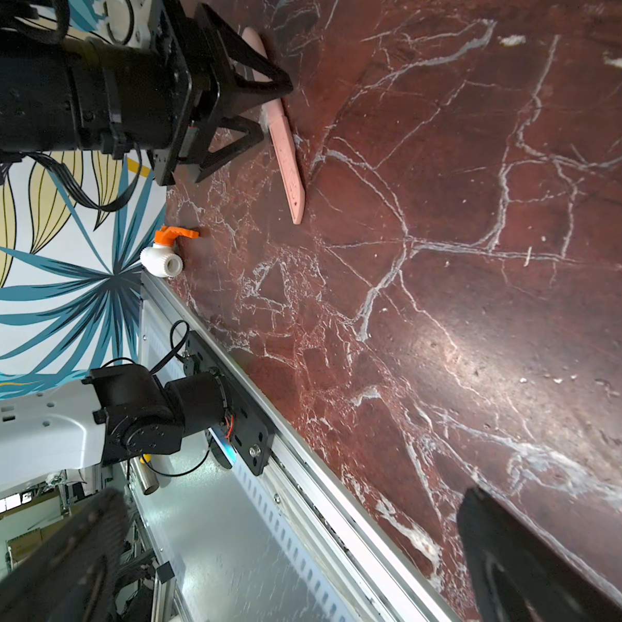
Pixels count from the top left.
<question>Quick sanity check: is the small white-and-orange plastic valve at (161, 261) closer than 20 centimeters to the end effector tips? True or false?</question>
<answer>false</answer>
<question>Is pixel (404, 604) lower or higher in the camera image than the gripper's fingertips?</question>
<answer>lower</answer>
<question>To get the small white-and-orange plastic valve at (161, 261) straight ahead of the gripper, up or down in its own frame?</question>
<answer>down</answer>
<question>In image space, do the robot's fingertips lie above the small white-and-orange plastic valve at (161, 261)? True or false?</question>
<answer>false</answer>
